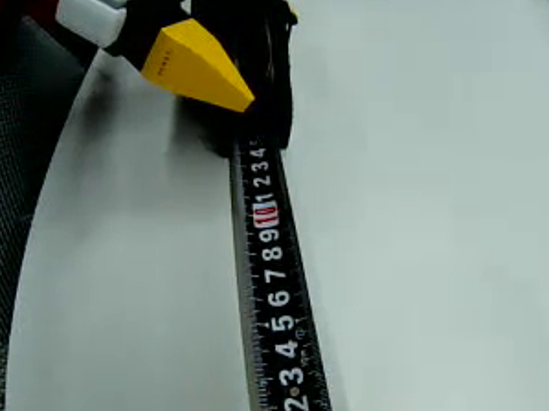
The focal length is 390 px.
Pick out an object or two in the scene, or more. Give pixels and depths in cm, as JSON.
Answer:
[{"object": "partly drawn blade", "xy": [270, 294], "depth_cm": 13.5}]

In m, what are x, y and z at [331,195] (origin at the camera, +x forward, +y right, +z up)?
(0.185, 0.027, 0.005)

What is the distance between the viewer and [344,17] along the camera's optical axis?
0.988 ft

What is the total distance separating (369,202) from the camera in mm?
180

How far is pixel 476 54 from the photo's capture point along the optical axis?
0.26 m

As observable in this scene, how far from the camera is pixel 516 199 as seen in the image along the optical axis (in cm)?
17.5

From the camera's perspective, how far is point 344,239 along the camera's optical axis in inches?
6.66

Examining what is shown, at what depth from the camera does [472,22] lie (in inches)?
11.68

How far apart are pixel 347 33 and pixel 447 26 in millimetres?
93

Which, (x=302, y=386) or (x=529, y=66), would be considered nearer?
(x=302, y=386)

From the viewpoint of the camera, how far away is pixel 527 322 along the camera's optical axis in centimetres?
13.6

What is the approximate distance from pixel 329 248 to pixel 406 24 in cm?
22.9

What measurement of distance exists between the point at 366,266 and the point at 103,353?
0.391 feet

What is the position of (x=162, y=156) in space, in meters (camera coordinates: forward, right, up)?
(0.215, -0.064, 0.028)

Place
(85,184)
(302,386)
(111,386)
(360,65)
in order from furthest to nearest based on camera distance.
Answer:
(360,65) → (85,184) → (111,386) → (302,386)

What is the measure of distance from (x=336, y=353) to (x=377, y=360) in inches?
0.62

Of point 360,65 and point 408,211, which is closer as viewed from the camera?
point 408,211

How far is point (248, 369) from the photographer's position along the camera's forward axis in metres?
0.14
